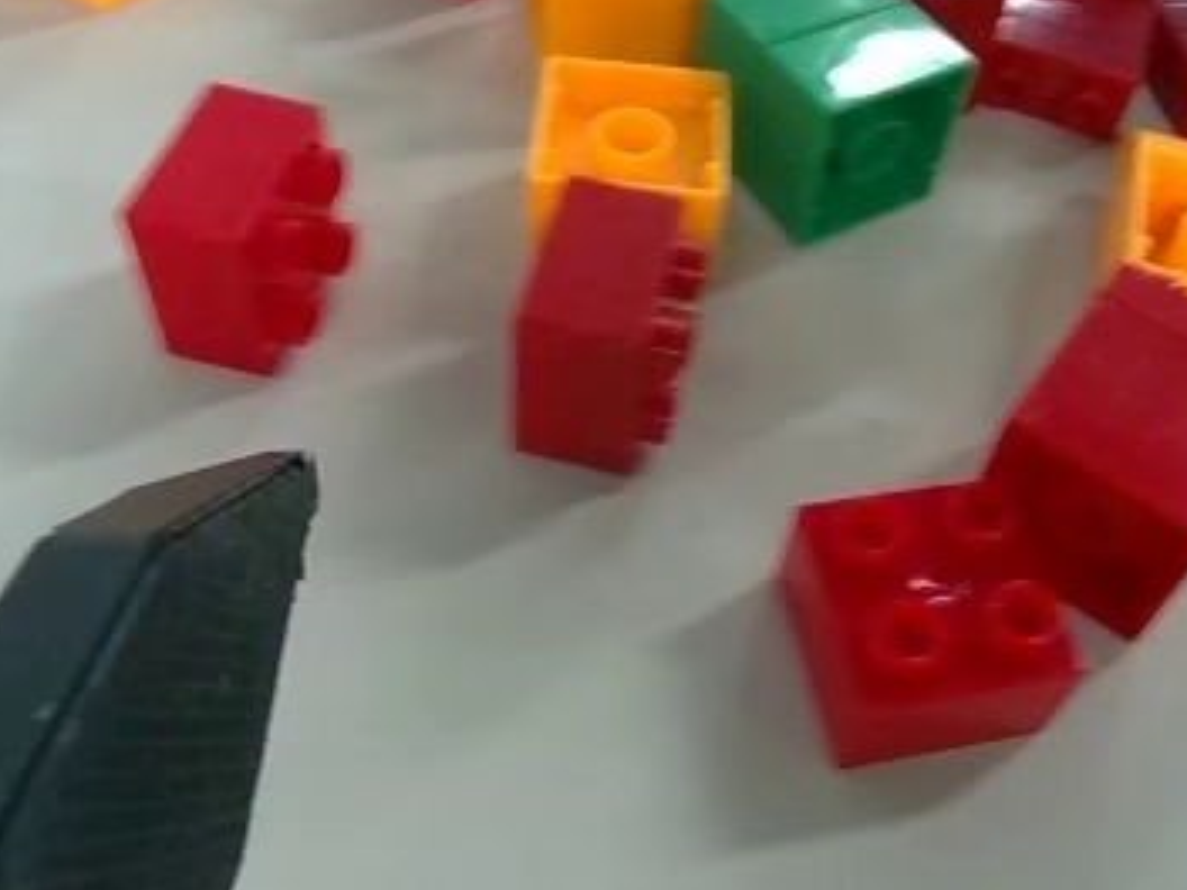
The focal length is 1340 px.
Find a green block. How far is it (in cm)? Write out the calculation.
Location: (848, 82)
Opposite edges: (731, 122), (967, 50)
Size in pixels = sqrt((967 - 731)**2 + (122 - 50)**2) = 247 px
True size ~ 4.2 cm
Distance = focal length * true size / size in pixels = 1340 * 4.2 / 247 = 22.8 cm
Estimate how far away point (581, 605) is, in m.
0.19
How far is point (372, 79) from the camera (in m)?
0.25
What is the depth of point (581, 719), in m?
0.18
